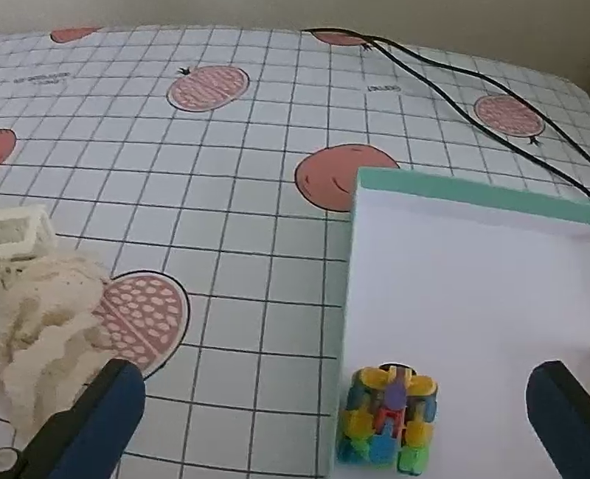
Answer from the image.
(1) Of the small white box at pixel (11, 237) and the multicoloured block toy at pixel (391, 421), which sits deeper in the scene?
Solution: small white box
(2) Of the spot at (161, 373) and the spot at (395, 281), which sits deeper in the scene?
Solution: spot at (395, 281)
(3) Of the spot at (29, 295) and the spot at (438, 219), which sits deeper in the scene?
Solution: spot at (438, 219)
(4) Of the spot at (73, 295) and the spot at (394, 444), which sits deeper in the scene?
Solution: spot at (73, 295)
